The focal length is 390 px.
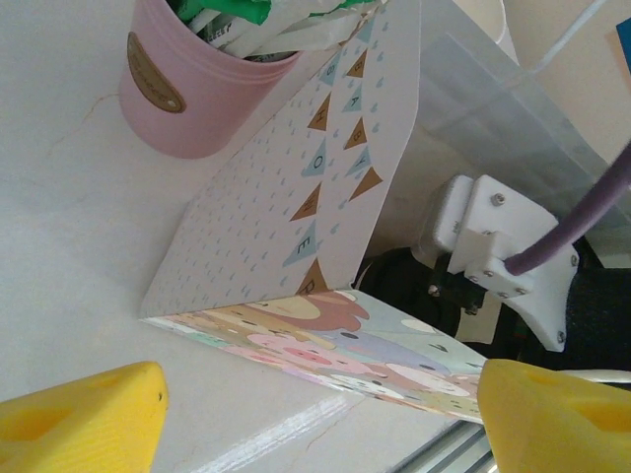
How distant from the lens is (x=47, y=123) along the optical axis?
0.297 meters

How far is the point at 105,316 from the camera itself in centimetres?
29.4

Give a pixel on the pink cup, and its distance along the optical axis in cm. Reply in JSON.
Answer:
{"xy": [187, 89], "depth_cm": 24.7}

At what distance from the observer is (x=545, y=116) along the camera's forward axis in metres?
0.167

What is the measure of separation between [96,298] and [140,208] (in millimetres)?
79

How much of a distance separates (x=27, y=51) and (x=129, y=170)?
115 mm

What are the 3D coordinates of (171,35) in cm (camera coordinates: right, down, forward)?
(-8.0, -11.1, 21.3)

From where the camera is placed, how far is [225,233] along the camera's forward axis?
0.200 m

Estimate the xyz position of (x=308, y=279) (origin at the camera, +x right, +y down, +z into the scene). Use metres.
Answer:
(-0.002, 0.013, 0.114)

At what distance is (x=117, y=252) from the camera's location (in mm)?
306

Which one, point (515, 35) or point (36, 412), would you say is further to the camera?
point (515, 35)

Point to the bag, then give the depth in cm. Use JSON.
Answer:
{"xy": [297, 196], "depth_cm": 14.5}

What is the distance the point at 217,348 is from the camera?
33.1 centimetres

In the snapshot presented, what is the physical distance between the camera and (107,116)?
1.053 ft

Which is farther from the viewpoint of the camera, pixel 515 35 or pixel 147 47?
pixel 515 35

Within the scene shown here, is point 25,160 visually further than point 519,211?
Yes

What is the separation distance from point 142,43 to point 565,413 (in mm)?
274

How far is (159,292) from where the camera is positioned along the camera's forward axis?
10.79 inches

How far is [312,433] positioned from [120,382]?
32.7 cm
